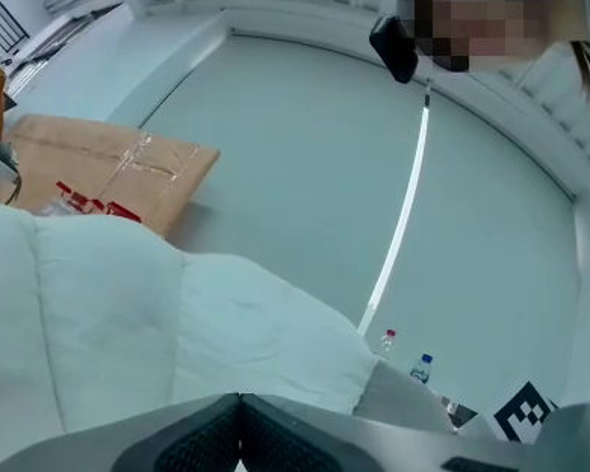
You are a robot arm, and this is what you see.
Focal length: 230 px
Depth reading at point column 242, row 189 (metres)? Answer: Looks like 1.25 meters.
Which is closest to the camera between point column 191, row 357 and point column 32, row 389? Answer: The nearer one is point column 32, row 389.
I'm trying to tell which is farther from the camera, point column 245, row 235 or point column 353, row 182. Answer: Point column 353, row 182 is further.
